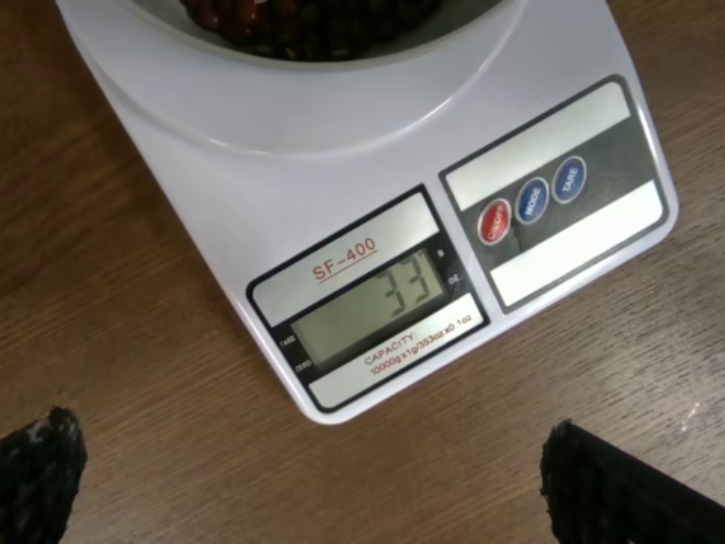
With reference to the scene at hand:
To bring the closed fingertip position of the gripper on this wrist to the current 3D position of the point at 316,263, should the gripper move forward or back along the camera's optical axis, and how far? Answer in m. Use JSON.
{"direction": "forward", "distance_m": 0.066}

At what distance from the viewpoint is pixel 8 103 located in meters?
0.16

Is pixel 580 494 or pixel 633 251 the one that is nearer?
pixel 580 494

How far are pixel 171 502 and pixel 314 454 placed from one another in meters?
0.06

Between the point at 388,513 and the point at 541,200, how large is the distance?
13.4 centimetres

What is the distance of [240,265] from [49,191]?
0.259ft

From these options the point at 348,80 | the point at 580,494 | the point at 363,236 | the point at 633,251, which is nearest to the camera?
the point at 580,494

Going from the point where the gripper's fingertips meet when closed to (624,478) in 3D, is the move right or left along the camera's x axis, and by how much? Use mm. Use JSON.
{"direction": "right", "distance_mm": 49}

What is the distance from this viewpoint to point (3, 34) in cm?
16.0

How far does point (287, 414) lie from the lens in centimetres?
18.8

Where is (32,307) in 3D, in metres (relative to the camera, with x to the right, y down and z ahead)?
(-0.122, 0.013, 0.171)

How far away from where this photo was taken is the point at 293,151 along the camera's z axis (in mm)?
145

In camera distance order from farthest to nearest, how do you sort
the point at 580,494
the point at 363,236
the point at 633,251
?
the point at 633,251 > the point at 363,236 > the point at 580,494

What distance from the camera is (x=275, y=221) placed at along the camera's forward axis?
0.511 feet

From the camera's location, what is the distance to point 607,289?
199mm

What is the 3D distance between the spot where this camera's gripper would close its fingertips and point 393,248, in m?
0.08

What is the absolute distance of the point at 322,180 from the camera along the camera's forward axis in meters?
0.16

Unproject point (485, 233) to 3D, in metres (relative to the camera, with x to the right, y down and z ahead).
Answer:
(0.041, -0.013, 0.170)

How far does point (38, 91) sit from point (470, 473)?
21.8 cm

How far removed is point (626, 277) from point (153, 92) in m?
0.18

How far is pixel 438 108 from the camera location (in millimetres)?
154

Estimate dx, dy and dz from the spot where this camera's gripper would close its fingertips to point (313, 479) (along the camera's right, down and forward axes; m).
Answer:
(-0.011, 0.048, 0.098)

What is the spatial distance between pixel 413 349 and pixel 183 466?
0.329 ft

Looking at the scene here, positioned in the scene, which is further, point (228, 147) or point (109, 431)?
point (109, 431)

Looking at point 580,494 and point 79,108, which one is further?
point 79,108

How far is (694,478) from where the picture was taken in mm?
215

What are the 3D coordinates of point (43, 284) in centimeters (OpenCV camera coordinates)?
(-11.8, 0.5, 17.0)
